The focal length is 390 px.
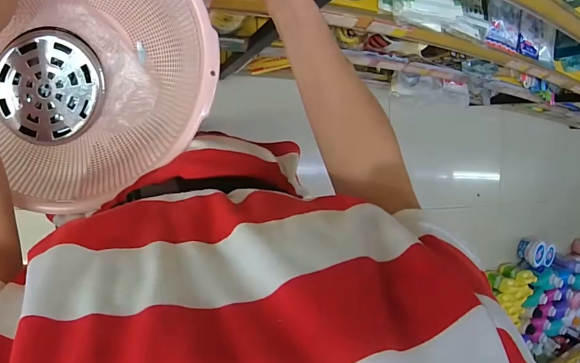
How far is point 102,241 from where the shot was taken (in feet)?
0.805

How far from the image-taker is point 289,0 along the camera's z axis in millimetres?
387

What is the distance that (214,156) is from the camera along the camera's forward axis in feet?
1.271

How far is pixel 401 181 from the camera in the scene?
345 millimetres

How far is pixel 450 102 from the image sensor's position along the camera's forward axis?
4.620 ft

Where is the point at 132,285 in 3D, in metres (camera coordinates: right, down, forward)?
(-0.092, 0.064, 0.214)

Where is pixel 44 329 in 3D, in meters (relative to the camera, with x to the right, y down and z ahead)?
(-0.133, 0.087, 0.175)

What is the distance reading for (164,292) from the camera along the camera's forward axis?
8.34 inches

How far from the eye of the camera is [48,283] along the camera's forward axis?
20.2 centimetres

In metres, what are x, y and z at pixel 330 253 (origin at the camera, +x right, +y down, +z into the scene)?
(0.025, 0.042, 0.230)

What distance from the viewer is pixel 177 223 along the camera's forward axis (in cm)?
27.5

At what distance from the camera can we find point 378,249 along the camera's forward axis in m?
0.232
